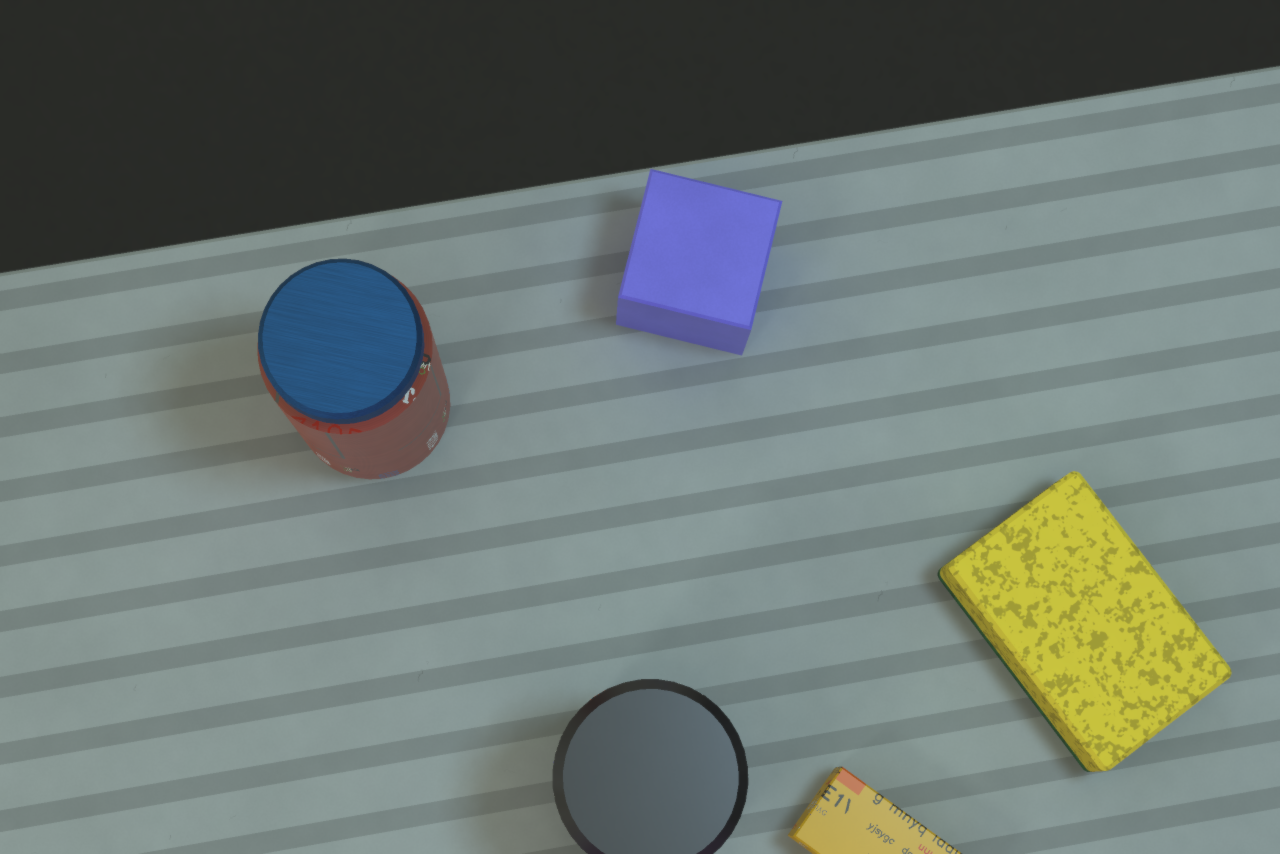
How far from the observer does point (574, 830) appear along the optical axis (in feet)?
2.809

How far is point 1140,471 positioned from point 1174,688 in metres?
0.101

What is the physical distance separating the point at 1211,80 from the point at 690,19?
89.4 centimetres

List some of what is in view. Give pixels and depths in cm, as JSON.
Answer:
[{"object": "can", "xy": [650, 772], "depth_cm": 85.9}, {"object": "block", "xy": [697, 262], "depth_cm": 94.6}]

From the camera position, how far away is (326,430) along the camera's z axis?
2.820ft

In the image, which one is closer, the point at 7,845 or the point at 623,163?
the point at 7,845

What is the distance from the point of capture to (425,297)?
999 millimetres

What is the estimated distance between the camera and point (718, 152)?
6.087 ft

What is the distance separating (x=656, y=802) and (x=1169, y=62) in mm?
1191

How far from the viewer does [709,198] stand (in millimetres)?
951

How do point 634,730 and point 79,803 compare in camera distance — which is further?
point 79,803

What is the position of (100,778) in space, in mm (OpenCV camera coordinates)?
(-227, 148, 961)

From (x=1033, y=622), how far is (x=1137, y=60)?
3.391 ft

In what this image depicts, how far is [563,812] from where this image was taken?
33.77 inches

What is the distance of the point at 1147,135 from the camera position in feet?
3.344

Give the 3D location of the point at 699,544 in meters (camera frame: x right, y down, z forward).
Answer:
(0.026, 0.051, 0.984)

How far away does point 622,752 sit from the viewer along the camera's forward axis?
33.85 inches

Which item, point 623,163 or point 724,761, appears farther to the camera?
point 623,163
